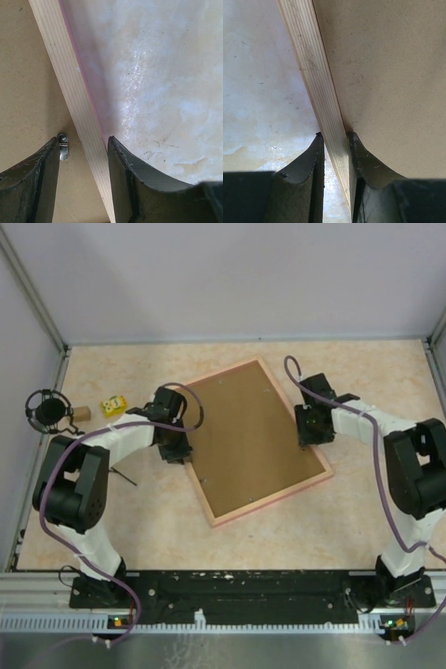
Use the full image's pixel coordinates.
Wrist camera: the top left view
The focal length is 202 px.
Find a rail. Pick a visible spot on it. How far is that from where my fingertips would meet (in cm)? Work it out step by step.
Where the fingertips would meet: pixel (83, 140), depth ≈ 14.9 cm
Rail: pixel (66, 69), depth ≈ 13.4 cm
Ahead = object depth - fingertip depth = 13.4 - 14.9 = -1.5 cm
Right of the fingertips ≈ -1.1 cm
Down from the fingertips ≈ -4.9 cm
Straight-line distance = √(ahead² + right² + down²) = √((-1.5)² + (-1.1)² + (-4.9)²) = 5.2 cm
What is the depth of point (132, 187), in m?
0.074
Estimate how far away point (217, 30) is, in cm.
13.0
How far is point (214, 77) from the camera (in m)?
0.142
